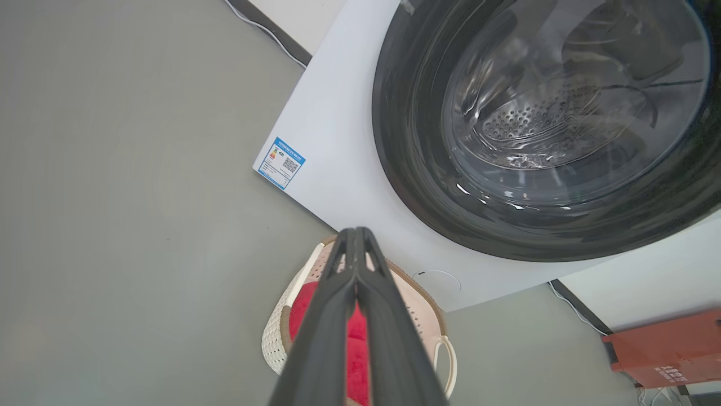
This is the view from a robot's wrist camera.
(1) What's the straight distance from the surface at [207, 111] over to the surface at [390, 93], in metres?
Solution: 0.457
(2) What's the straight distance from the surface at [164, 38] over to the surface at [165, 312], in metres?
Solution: 0.653
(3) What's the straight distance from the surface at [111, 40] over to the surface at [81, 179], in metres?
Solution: 0.370
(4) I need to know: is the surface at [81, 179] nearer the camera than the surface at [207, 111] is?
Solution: Yes
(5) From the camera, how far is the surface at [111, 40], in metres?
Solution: 0.573
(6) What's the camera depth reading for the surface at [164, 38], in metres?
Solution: 0.661
